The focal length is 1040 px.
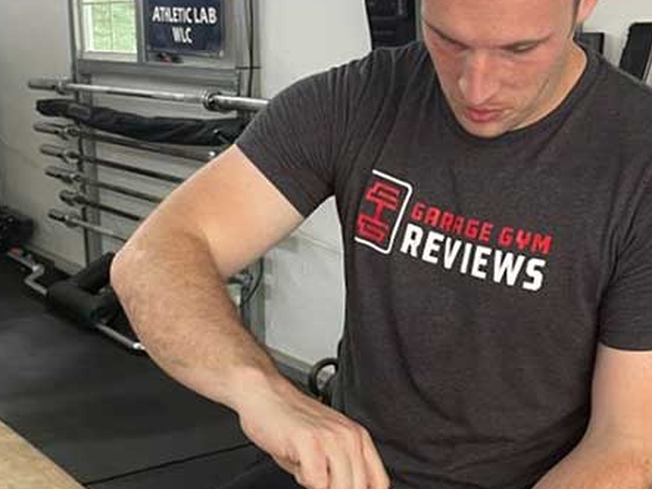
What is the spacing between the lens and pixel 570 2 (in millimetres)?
1127

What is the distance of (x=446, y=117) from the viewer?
1.31m

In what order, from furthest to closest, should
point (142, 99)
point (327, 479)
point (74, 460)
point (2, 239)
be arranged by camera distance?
point (2, 239)
point (142, 99)
point (74, 460)
point (327, 479)

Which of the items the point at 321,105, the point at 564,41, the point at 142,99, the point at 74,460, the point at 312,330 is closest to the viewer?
the point at 564,41

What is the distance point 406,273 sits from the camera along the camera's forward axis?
1.29 meters

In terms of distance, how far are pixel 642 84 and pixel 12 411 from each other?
2471 millimetres

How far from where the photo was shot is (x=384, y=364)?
1321mm

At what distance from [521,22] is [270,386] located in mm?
463

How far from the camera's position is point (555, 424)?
1.24m

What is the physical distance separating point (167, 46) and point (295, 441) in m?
3.09

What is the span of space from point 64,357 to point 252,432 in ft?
9.33

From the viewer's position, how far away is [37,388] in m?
3.43

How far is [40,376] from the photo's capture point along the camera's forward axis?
3.56 m

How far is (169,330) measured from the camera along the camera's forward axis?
47.3 inches

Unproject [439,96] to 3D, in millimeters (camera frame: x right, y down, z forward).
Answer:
(145, -188, 1333)

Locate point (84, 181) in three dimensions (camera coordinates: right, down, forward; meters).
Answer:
(-1.03, -0.26, 4.44)

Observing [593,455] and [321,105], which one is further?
[321,105]

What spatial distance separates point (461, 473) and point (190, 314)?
0.39 meters

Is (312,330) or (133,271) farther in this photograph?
(312,330)

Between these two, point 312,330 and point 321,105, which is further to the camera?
point 312,330

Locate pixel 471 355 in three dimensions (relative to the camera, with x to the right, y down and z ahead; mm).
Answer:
(176, 135, 1247)

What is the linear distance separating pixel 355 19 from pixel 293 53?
34 centimetres

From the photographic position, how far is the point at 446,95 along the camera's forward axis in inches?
49.2
